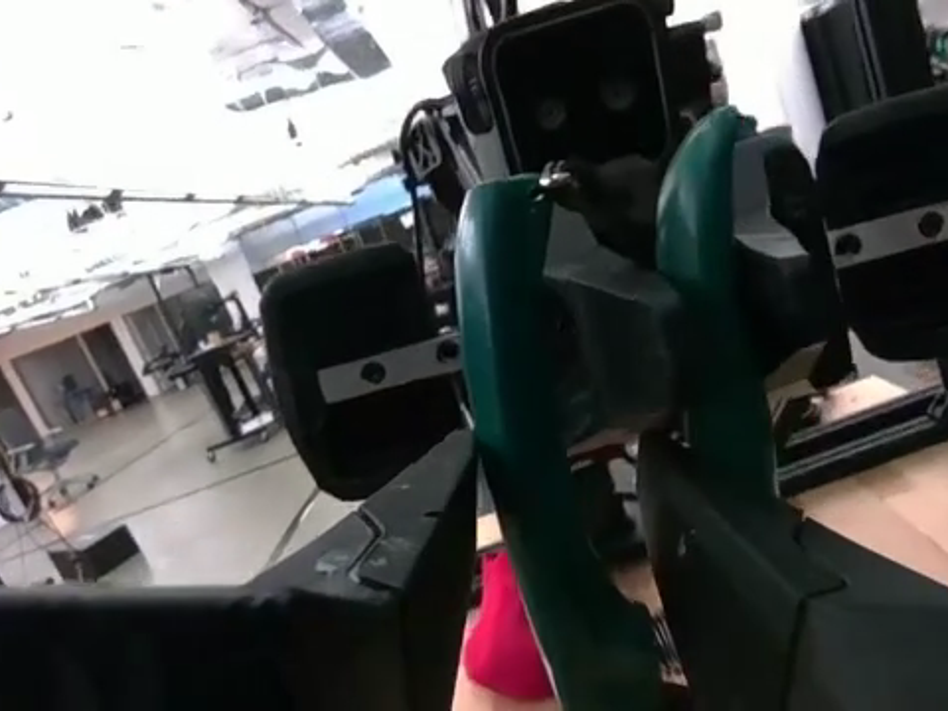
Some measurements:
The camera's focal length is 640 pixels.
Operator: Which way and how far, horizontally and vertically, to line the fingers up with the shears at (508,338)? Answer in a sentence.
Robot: The gripper is lined up with the shears at (508,338) once it moves 1.1 cm to the left and 2.6 cm up.
